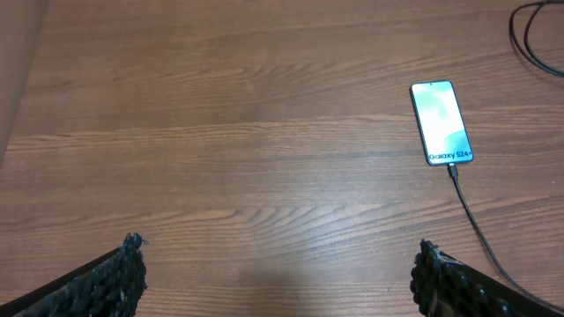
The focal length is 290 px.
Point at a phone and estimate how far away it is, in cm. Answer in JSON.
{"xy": [445, 139], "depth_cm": 49.4}
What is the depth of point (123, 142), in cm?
54.3
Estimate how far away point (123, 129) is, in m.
0.551
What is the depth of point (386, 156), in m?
0.498
